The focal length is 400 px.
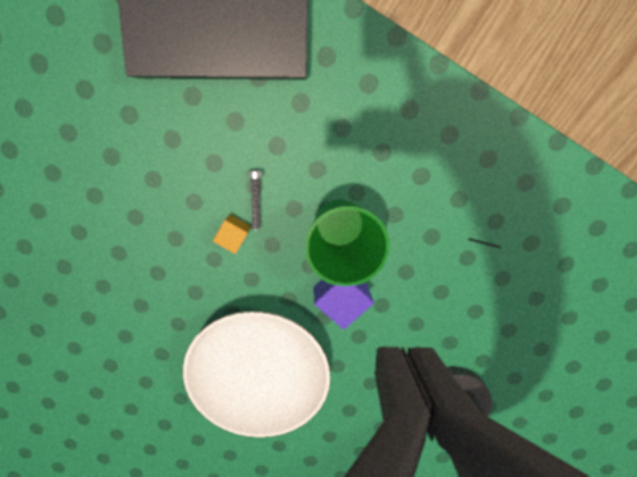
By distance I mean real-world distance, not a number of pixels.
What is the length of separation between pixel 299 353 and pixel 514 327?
0.827ft

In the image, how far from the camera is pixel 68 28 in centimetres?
36.9

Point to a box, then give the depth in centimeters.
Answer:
[214,39], 34.5 centimeters

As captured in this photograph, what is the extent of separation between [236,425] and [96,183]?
319 mm

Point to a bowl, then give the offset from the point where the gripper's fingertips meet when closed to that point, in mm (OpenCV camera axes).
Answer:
[256, 374], offset (-101, 132, 373)

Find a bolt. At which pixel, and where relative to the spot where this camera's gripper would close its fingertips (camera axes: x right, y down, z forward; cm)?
(255, 196), offset (-9.0, -7.9, 29.7)

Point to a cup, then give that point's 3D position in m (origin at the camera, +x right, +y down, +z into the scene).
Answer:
(347,244), at (0.030, 0.007, 0.441)

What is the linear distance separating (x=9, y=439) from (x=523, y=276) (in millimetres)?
684

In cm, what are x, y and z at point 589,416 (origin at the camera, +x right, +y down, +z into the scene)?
(33.7, 22.3, 52.9)

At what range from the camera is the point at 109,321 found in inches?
18.34

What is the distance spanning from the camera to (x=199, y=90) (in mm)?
391

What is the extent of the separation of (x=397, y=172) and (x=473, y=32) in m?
0.893

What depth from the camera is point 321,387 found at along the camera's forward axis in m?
0.461

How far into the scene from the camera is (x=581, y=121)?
1.187 meters

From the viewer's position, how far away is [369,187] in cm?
42.8

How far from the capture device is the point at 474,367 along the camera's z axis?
50.1 centimetres

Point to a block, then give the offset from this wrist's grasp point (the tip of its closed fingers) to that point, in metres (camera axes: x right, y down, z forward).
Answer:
(343, 301), offset (0.000, 0.030, 0.302)

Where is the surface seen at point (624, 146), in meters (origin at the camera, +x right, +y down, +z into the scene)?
(0.867, -0.262, 1.213)

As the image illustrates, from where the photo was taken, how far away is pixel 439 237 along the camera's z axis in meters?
0.448
